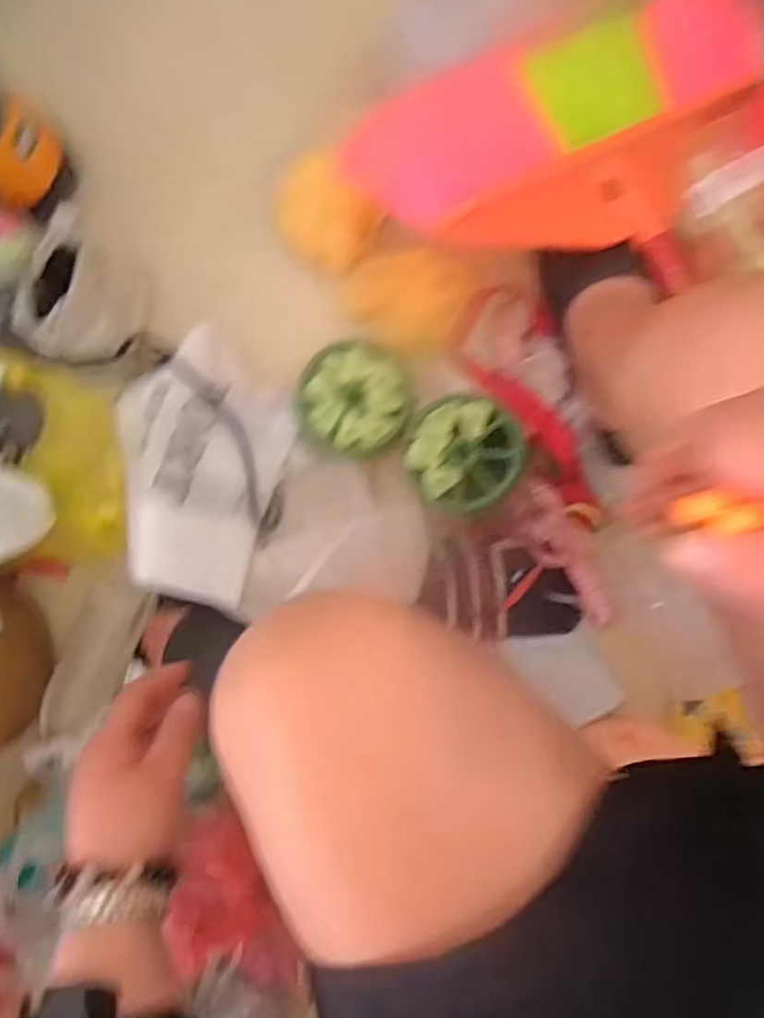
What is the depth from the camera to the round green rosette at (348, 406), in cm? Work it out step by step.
Edge pixels: (294, 399), (416, 399)
True size parallel to the image plane ≈ 11.4 cm
Size in pixels = 416 - 294 = 122 px
Focal length ≈ 740 px
Distance from the camera = focal length · true size / size in pixels = 740 · 11.4 / 122 = 69.1 cm
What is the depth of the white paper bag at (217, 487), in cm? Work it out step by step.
Edge pixels: (206, 329), (206, 605)
True size parallel to the image plane ≈ 25.9 cm
Size in pixels = 605 - 329 = 276 px
Distance from the camera = focal length · true size / size in pixels = 740 · 25.9 / 276 = 69.4 cm
